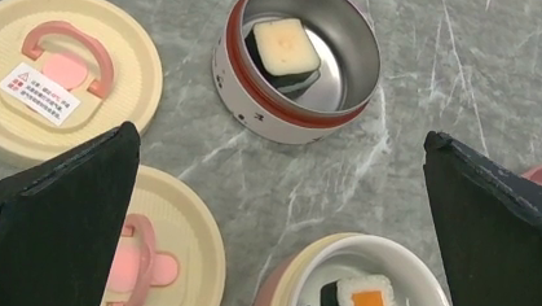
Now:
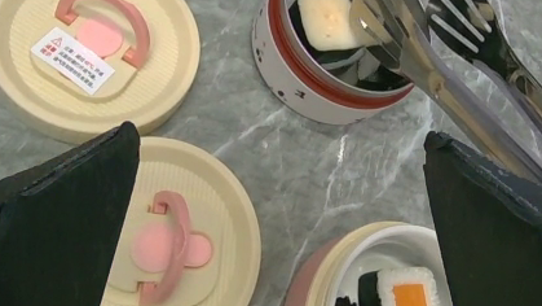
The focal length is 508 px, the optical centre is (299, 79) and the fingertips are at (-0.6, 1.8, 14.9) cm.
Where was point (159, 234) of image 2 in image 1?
[127, 256]
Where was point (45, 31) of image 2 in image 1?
[12, 67]
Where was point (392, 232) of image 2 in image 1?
[349, 243]
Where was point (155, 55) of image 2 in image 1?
[120, 85]
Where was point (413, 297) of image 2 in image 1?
[371, 303]
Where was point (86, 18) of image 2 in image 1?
[51, 53]
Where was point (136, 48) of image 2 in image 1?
[101, 80]
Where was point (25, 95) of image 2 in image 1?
out of view
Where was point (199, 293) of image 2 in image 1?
out of view
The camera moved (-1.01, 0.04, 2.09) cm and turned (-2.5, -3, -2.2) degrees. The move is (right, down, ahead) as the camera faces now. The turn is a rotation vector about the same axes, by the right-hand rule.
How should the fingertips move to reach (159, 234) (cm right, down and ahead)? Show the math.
Same point in image 1: (127, 256)
Lens distortion: small
Corrected for the turn = (127, 256) rotated by (2.5, 3, 2.2) degrees = (152, 223)
Parallax in y = 223 - 234 = -11 px
Pixels from centre = 223 - 79 = 144 px
Depth = (focal length × move down - pixels from centre × move ahead) / parallax = (508 × 0.04 - 144 × 2.09) / (-11) = (20.32 - 300.96) / (-11) = -280.64 / (-11) = 25.5 cm
Right of the camera = (x - centre x) × depth / focal length = (159 - 299) × 25.5 / 508 = -7.0 cm
Down from the camera = (y - centre y) × depth / focal length = (234 - 79) × 25.5 / 508 = 7.8 cm
Offset = (right, down, depth) - fingertips = (-7.0, 7.8, 25.5) - (-0.6, 1.8, 14.9) = (-6.4, 6.0, 10.6) cm
Is that point where the fingertips would close? no
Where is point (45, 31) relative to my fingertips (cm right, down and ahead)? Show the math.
Same point in image 1: (12, 67)
Lens distortion: small
Corrected for the turn = (12, 67) rotated by (2.5, 3, 2.2) degrees = (47, 35)
Parallax in y = 35 - 31 = 4 px, too small to triangulate
Estimated depth ≈ 27.8 cm
Right of the camera = (x - centre x) × depth / focal length = (45 - 299) × 27.8 / 508 = -13.9 cm
Down from the camera = (y - centre y) × depth / focal length = (31 - 79) × 27.8 / 508 = -2.6 cm
Offset = (right, down, depth) - fingertips = (-13.9, -2.6, 27.8) - (-0.6, 1.8, 14.9) = (-13.3, -4.4, 12.9) cm
Is that point where the fingertips would close? no
